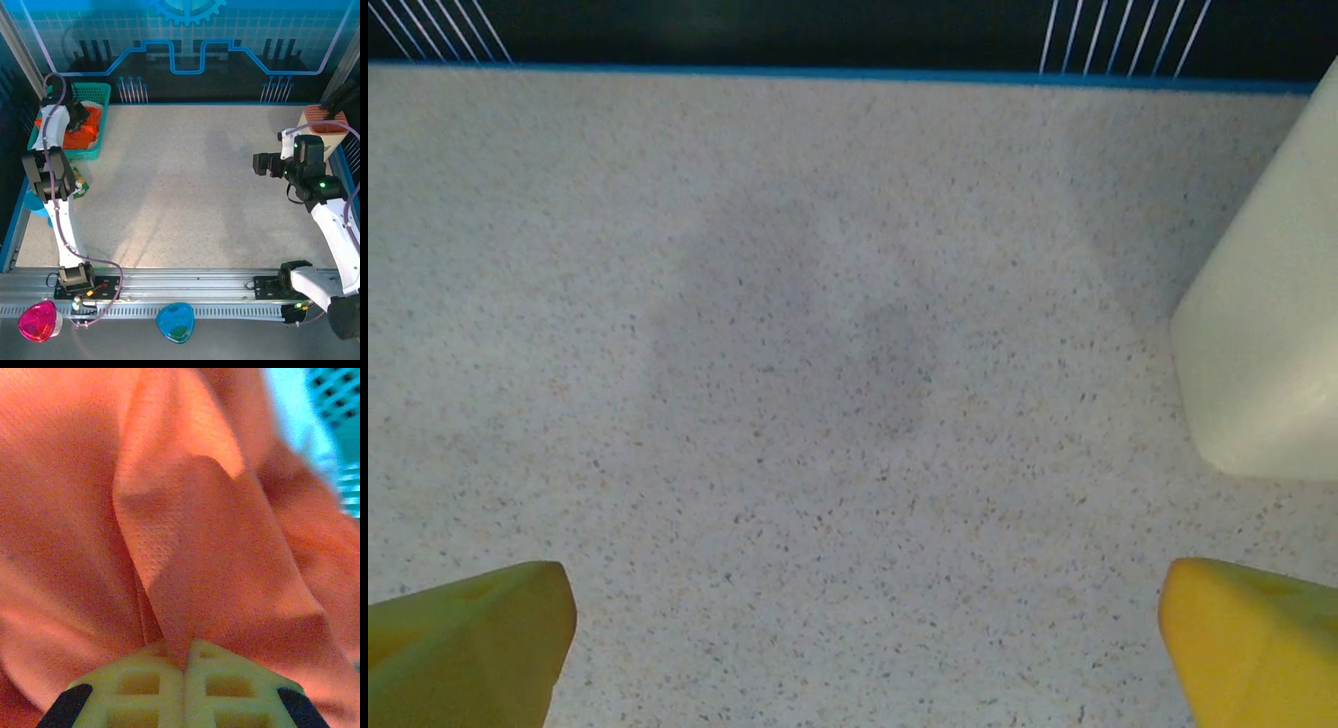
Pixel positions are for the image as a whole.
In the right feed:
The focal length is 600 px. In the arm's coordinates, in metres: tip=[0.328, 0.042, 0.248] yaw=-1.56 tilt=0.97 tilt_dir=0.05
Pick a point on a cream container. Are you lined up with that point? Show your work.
Cream container: pixel (1270, 334)
Going straight down, the gripper lands at: (891, 664)
Error right in the picture ~ 0.171 m
Error up in the picture ~ 0.122 m
Picture right, in the arm's axes = (cos(yaw), sin(yaw)) = (cos(-1.56), sin(-1.56)) = (0.011, -1.000)
Picture up, in the arm's axes = (-sin(yaw), cos(yaw)) = (1.000, 0.011)
Move = error right * picture right + error up * picture up = 0.171 * (0.011, -1.000) + 0.122 * (1.000, 0.011) = (0.124, -0.170) m
Target = tip + move = (0.328, 0.042) + (0.124, -0.170) = (0.452, -0.128) m
Distance to move = sqrt(0.124**2 + (-0.170)**2) = 0.210 m
Lined up (within 0.02 m)? 0.210 >= 0.02, so no
